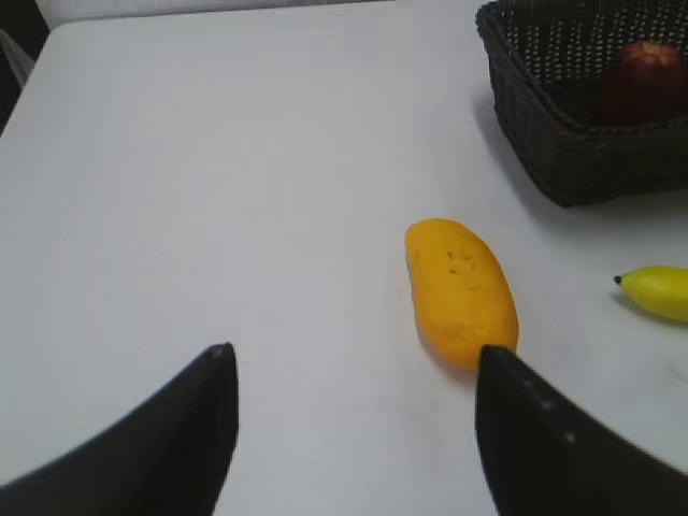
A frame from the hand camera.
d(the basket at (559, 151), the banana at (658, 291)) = 12.8 centimetres.
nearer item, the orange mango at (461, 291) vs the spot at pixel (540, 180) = The orange mango at (461, 291).
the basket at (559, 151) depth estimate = 42.2 centimetres.
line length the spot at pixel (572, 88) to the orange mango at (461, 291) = 31.8 centimetres.
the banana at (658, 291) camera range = 38.4 centimetres.
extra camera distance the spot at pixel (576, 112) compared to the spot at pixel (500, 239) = 7.8 centimetres.
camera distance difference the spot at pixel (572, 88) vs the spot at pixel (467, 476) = 22.3 centimetres.
